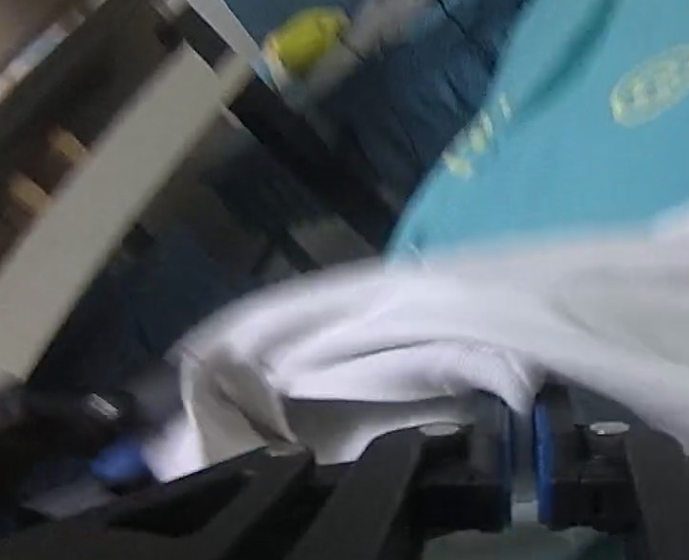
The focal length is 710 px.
the spot at (46,252) vs the spot at (479,88) closest:
spot at (46,252)
closest to lens, the spot at (539,69) or the spot at (43,250):
spot at (539,69)
the spot at (479,88) ↔ the spot at (453,66) distance (centimeters):
5.9
measured depth of the spot at (262,23) (centimeters):
158.7
foreground pick, the spot at (226,106) vs the spot at (453,66):
spot at (226,106)
the spot at (539,69) / the spot at (262,23) distance (centimeters):
111.1
